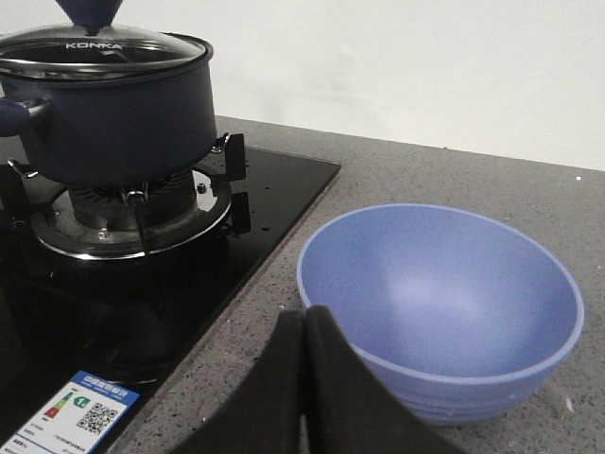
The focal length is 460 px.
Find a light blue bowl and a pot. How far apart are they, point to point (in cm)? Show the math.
Light blue bowl: pixel (460, 312), depth ≈ 30.7 cm
Pot: pixel (106, 103), depth ≈ 32.4 cm
Difference across the image ≈ 28.0 cm
Depth difference = 32.4 − 30.7 = 1.7 cm
Straight-line distance = √(difference across the image² + depth difference²) = √(28.0² + 1.7²) = 28.1 cm
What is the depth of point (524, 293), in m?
0.277
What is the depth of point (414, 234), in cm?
32.4
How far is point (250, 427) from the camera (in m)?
0.067
